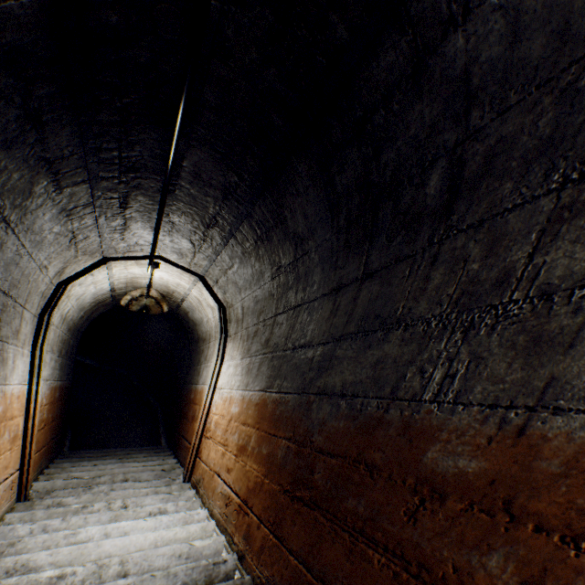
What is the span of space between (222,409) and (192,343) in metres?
2.23

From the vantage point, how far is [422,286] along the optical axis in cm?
110

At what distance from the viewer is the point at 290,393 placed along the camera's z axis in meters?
1.86

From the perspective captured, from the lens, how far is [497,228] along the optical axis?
0.89 m

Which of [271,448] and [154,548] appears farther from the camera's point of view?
[154,548]

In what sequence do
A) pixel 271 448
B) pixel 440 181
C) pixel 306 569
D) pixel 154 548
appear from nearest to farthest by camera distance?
pixel 440 181 < pixel 306 569 < pixel 271 448 < pixel 154 548

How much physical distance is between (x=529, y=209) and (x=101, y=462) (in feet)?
19.2

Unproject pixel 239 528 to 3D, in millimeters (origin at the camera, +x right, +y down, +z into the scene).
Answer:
(-401, 1770, 2191)

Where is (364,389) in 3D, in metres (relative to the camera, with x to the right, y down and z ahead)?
(0.32, 0.43, 1.29)

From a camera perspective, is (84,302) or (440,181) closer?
(440,181)

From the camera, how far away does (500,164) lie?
2.87 feet

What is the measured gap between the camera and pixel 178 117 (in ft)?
3.72

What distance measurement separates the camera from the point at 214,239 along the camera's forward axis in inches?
91.8

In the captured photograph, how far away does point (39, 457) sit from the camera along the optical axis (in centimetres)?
356

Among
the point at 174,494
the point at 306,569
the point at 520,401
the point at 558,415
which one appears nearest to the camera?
the point at 558,415

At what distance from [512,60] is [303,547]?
6.88 feet

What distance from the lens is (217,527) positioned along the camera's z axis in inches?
102

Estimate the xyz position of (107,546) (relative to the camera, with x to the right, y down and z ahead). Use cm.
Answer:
(-143, 196, 226)

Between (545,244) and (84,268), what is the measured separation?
299 centimetres

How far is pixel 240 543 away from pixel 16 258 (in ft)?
7.97

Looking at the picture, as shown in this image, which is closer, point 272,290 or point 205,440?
point 272,290

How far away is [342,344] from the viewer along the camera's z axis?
1475 millimetres

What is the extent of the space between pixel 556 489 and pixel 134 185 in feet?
7.26
